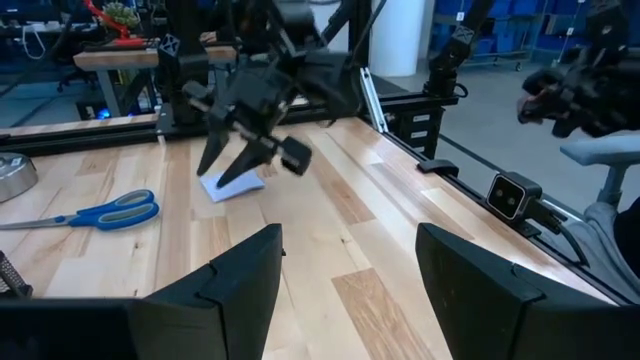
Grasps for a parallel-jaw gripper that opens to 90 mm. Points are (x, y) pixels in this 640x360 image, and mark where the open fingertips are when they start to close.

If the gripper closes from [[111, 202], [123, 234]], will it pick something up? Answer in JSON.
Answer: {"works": true}

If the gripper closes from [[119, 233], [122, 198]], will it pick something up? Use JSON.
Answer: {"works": true}

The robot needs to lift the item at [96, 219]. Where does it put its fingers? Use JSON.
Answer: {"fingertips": [[98, 232], [156, 195]]}

